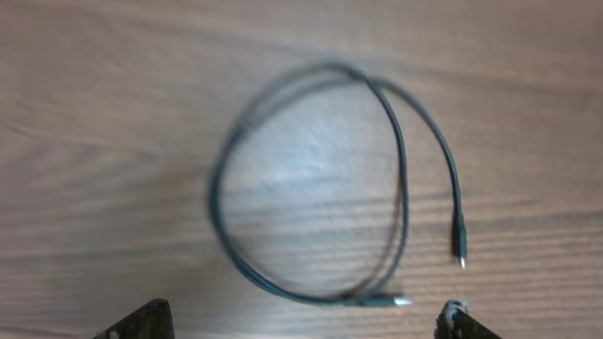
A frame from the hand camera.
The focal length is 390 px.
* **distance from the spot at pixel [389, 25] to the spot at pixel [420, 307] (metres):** 0.22
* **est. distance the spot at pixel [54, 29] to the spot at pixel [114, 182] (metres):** 0.11
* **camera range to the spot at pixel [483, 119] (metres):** 0.31
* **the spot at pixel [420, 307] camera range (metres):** 0.30
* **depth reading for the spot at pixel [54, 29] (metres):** 0.26
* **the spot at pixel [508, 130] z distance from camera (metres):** 0.31
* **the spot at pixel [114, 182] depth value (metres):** 0.26
